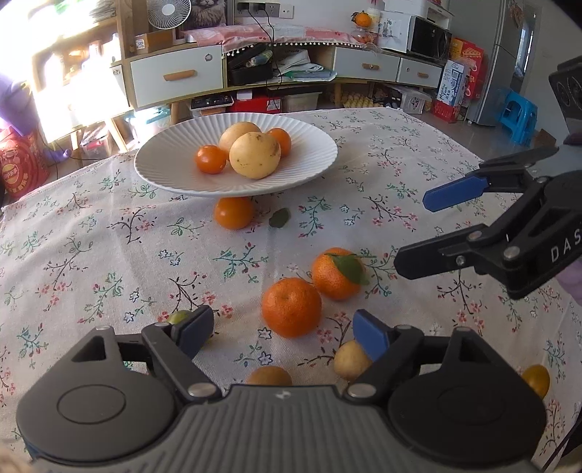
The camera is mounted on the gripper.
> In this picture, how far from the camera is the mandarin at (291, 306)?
Maybe 0.156m.
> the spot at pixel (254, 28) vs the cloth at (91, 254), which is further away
I'd go with the spot at pixel (254, 28).
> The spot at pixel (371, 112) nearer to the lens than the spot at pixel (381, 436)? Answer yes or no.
No
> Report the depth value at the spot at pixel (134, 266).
0.203m, roughly.
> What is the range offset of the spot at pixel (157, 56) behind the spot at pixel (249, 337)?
The gap is 0.563m.
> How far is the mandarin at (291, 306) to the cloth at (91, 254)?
I get 0.192m.
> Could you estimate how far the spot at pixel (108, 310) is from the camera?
Looks like 0.173m.
